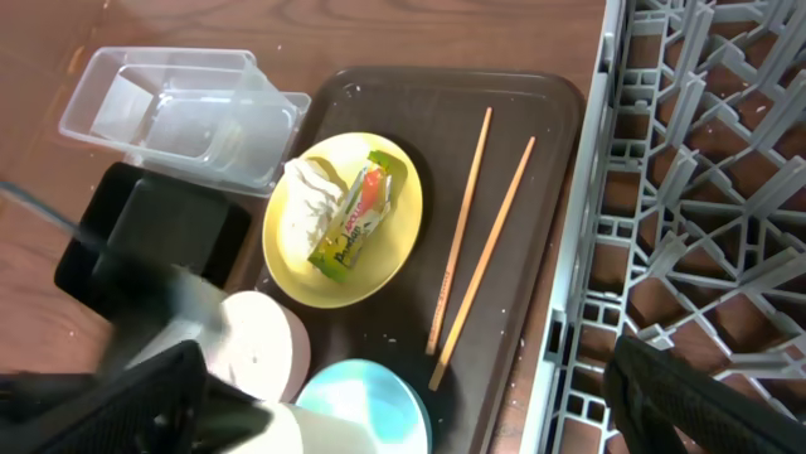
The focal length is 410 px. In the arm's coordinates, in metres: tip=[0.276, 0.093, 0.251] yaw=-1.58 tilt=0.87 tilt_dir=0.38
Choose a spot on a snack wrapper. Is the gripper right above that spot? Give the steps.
Snack wrapper: pixel (365, 207)
Spot straight below the gripper: (533, 379)
Gap right in the image ≈ -0.144 m
Gap up in the image ≈ 0.161 m
Image right, in the arm's axes = (cos(yaw), sin(yaw)) = (cos(-1.58), sin(-1.58)) = (-0.009, -1.000)
Image up, in the arm's axes = (-sin(yaw), cos(yaw)) = (1.000, -0.009)
Move = gap right × image right + gap up × image up = -0.144 × (-0.009, -1.000) + 0.161 × (1.000, -0.009) = (0.162, 0.143) m
Goal = tip + move = (0.276, 0.093) + (0.162, 0.143) = (0.438, 0.236) m
Length of the move = √(0.162² + 0.143²) = 0.216 m
Lined up (within 0.02 m)? 0.216 ≥ 0.02, so no
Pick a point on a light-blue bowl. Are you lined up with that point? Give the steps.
Light-blue bowl: pixel (357, 391)
Spot straight below the gripper: (533, 379)
Gap right in the image ≈ -0.135 m
Gap up in the image ≈ -0.010 m
Image right, in the arm's axes = (cos(yaw), sin(yaw)) = (cos(-1.58), sin(-1.58)) = (-0.009, -1.000)
Image up, in the arm's axes = (-sin(yaw), cos(yaw)) = (1.000, -0.009)
Move = gap right × image right + gap up × image up = -0.135 × (-0.009, -1.000) + (-0.010) × (1.000, -0.009) = (-0.009, 0.135) m
Goal = tip + move = (0.276, 0.093) + (-0.009, 0.135) = (0.267, 0.228) m
Length of the move = √((-0.009)² + 0.135²) = 0.135 m
Lined up (within 0.02 m)? 0.135 ≥ 0.02, so no
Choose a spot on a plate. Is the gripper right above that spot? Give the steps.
Plate: pixel (340, 153)
Spot straight below the gripper: (533, 379)
Gap right in the image ≈ -0.179 m
Gap up in the image ≈ 0.230 m
Image right, in the arm's axes = (cos(yaw), sin(yaw)) = (cos(-1.58), sin(-1.58)) = (-0.009, -1.000)
Image up, in the arm's axes = (-sin(yaw), cos(yaw)) = (1.000, -0.009)
Move = gap right × image right + gap up × image up = -0.179 × (-0.009, -1.000) + 0.230 × (1.000, -0.009) = (0.232, 0.177) m
Goal = tip + move = (0.276, 0.093) + (0.232, 0.177) = (0.508, 0.270) m
Length of the move = √(0.232² + 0.177²) = 0.292 m
Lined up (within 0.02 m)? 0.292 ≥ 0.02, so no
